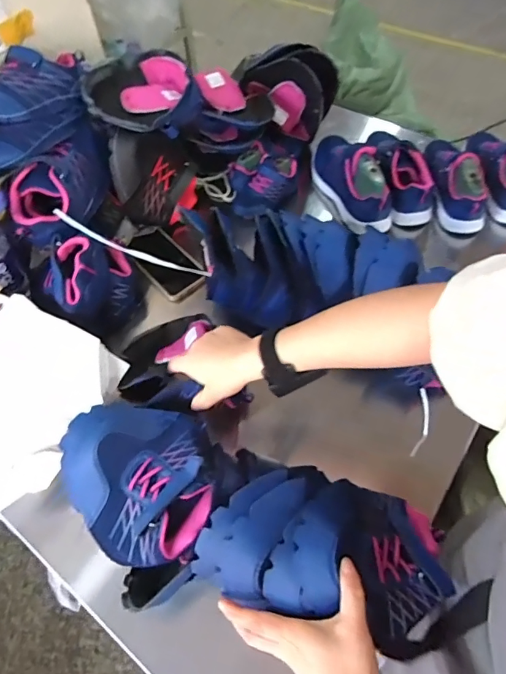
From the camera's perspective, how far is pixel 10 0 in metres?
0.604

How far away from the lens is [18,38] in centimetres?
63.3

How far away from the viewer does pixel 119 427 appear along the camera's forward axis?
521mm

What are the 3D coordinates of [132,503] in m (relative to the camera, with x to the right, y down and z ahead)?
(-0.132, 0.180, 0.500)

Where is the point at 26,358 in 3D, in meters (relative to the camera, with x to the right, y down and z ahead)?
(-0.295, 0.027, 0.579)

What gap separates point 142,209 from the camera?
768 mm

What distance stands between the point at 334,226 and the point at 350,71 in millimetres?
1186

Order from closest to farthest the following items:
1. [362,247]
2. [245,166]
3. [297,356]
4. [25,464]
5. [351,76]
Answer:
1. [297,356]
2. [25,464]
3. [362,247]
4. [245,166]
5. [351,76]

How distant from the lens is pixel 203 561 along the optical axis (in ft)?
1.427

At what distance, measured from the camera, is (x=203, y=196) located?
0.874 metres

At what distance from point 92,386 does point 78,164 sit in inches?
13.60

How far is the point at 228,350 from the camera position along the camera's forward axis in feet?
1.675

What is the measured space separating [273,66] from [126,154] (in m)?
0.319

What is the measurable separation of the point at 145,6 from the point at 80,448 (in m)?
0.966

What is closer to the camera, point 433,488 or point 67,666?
point 433,488

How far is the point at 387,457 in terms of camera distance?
0.681 m

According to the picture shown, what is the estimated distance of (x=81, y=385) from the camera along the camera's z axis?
1.851ft

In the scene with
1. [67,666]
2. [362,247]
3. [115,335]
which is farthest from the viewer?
[67,666]

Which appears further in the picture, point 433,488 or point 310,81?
point 310,81

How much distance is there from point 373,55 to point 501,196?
1.053 meters

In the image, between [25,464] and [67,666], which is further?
[67,666]

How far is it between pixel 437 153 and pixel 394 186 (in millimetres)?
129

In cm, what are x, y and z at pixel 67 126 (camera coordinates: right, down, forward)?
(-28.2, -32.0, 65.5)
